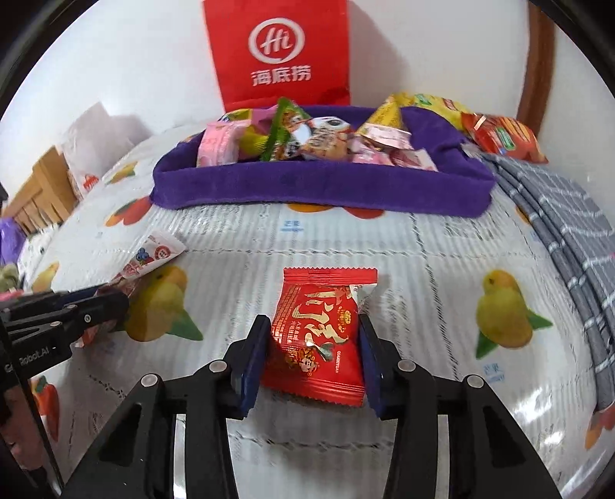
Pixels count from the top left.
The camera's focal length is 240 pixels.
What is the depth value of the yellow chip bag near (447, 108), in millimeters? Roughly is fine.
Approx. 315 mm.

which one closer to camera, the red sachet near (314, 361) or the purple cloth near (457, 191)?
The red sachet.

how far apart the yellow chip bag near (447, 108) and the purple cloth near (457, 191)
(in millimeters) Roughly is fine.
Approx. 302 mm.

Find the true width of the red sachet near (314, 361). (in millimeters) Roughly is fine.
Approx. 39 mm.

